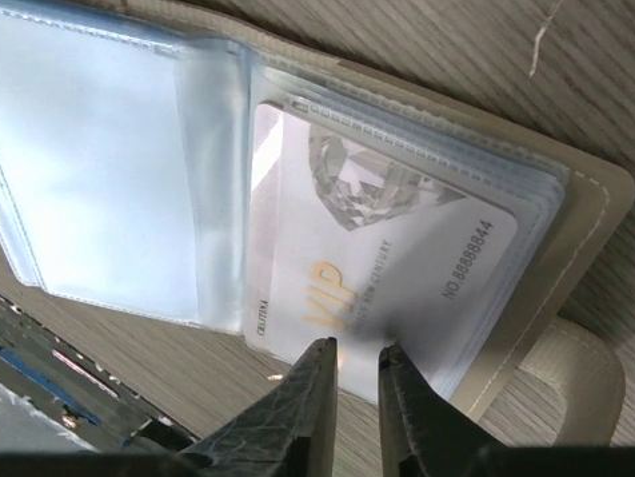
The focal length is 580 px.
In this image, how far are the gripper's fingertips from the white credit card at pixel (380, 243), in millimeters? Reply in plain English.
The straight-line distance between the gripper tips and the white credit card at pixel (380, 243) is 39 millimeters.
